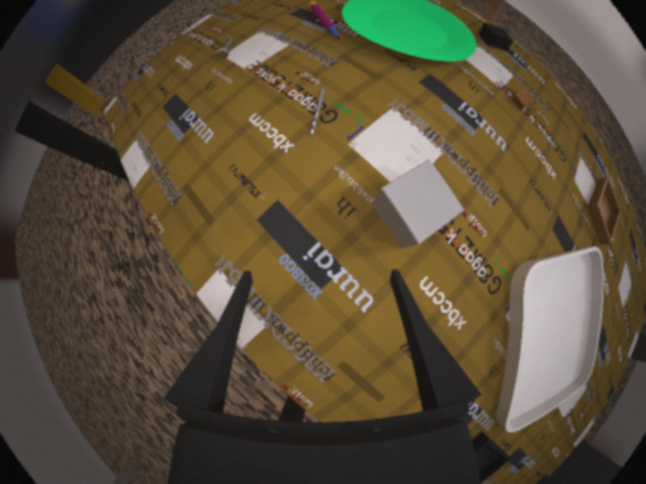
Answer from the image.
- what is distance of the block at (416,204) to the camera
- Approximately 17.0 centimetres
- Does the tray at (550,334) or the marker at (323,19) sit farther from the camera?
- The marker
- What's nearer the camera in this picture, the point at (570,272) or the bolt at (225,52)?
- The point at (570,272)
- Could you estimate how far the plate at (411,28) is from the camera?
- Approximately 24.3 centimetres
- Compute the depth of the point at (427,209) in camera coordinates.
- Approximately 16.9 centimetres
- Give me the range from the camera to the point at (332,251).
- Approximately 22.4 centimetres
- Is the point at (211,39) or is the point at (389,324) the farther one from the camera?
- The point at (211,39)
